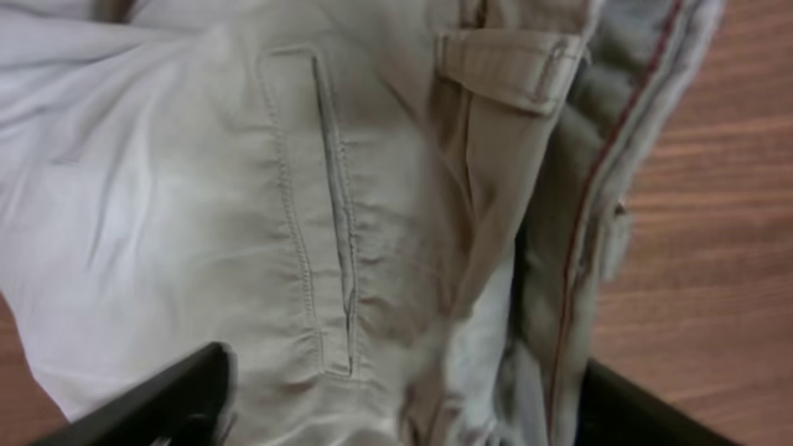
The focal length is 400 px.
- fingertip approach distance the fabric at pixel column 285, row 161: 11 cm
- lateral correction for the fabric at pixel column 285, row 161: left
